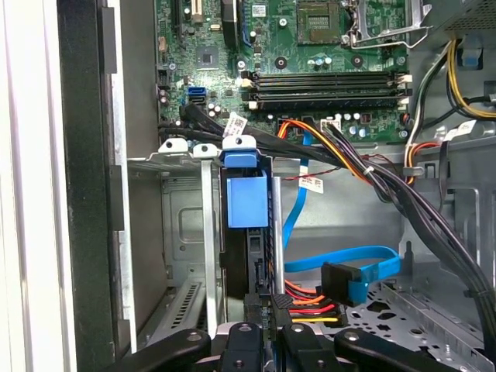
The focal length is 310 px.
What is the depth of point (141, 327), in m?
0.213
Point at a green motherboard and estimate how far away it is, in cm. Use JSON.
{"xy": [288, 38], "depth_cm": 30.0}
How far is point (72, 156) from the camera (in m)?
0.143
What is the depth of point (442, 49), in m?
0.306
